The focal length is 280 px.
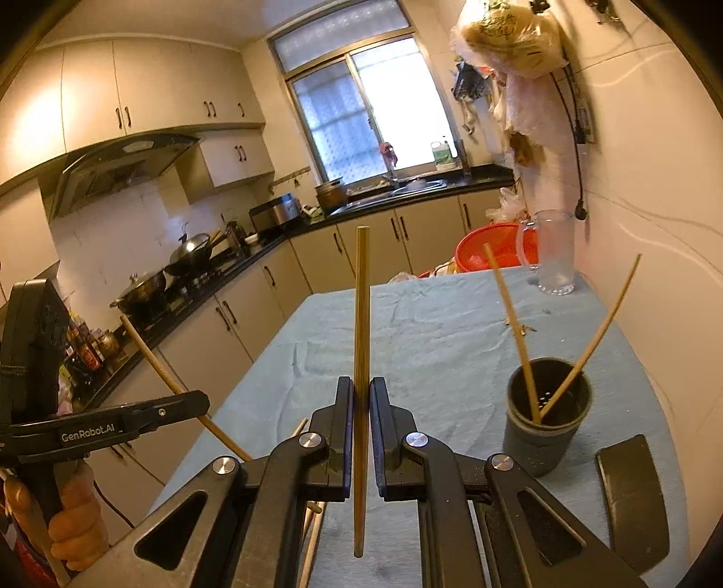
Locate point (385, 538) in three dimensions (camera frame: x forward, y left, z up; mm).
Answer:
(203, -30, -219)

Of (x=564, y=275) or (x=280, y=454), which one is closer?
(x=280, y=454)

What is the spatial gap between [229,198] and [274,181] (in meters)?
0.419

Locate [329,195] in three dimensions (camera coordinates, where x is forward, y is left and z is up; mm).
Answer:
(1867, 184, 845)

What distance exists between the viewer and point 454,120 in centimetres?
152.2

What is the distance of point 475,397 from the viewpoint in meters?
0.322

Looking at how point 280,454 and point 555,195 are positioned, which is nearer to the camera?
point 280,454

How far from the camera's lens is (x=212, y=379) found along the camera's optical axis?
109.0cm

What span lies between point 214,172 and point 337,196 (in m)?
0.893

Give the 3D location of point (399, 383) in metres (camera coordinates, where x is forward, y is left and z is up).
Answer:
(0.392, -0.065, -0.103)

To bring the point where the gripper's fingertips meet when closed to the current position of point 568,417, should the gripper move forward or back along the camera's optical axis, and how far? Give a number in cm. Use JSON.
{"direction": "forward", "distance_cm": 6.2}

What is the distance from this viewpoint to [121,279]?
1107 millimetres

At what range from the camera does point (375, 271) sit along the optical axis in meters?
1.723

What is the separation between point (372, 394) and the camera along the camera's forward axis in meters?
0.110

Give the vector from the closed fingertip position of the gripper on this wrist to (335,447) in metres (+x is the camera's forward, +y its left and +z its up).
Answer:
(-0.053, 0.007, -0.004)

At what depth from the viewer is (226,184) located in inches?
61.96

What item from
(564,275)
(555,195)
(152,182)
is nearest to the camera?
(564,275)

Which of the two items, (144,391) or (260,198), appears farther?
(260,198)

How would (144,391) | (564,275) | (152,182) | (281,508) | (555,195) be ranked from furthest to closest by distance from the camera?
(152,182) > (144,391) > (555,195) > (564,275) > (281,508)

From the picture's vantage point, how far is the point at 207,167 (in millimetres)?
1390

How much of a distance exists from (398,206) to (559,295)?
46.78 inches

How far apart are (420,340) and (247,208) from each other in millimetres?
2186

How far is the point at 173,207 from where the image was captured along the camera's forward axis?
145.2 cm

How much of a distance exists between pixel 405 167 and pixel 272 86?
4.389ft

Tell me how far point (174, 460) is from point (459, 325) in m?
1.125

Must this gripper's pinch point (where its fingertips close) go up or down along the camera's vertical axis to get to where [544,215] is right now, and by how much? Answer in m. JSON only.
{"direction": "up", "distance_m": 0.214}

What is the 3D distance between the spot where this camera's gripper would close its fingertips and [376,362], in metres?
0.326
